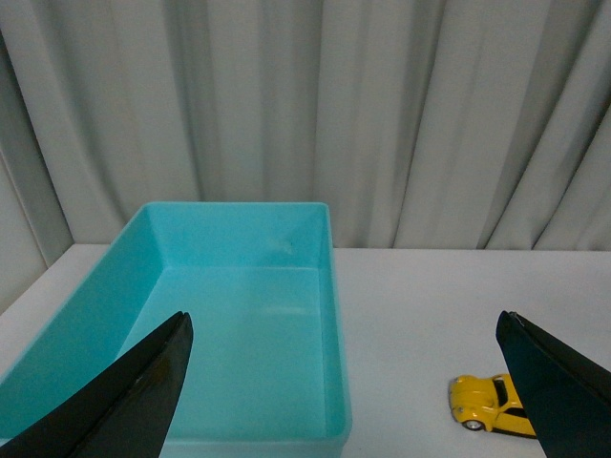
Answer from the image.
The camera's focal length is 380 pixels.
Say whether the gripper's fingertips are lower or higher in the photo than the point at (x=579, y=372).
higher

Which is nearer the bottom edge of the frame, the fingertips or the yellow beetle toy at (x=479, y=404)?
the yellow beetle toy at (x=479, y=404)

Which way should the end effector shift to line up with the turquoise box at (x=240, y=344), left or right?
left

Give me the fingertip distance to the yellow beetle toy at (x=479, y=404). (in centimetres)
30.1cm

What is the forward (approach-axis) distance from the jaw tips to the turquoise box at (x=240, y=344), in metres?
0.232m

